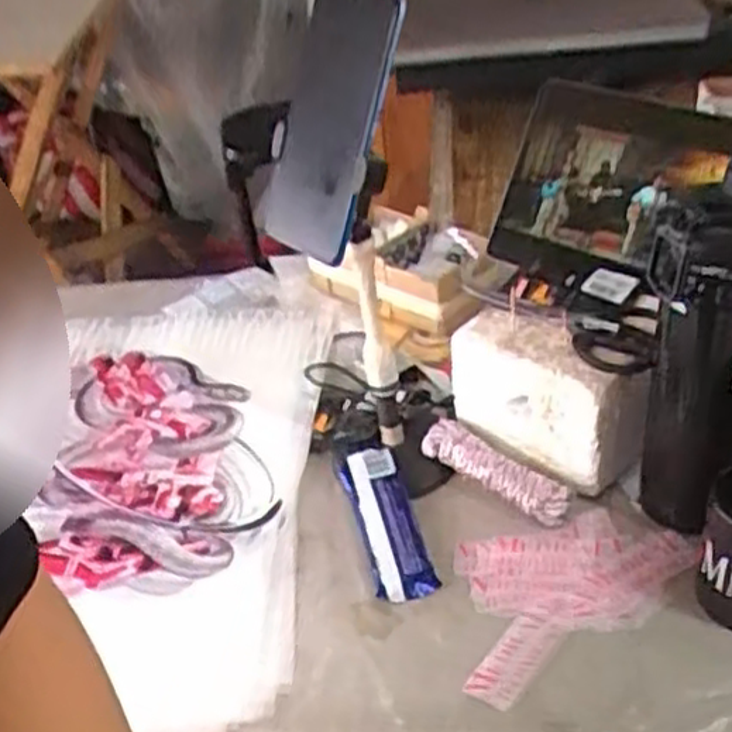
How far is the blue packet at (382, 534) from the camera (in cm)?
74.5
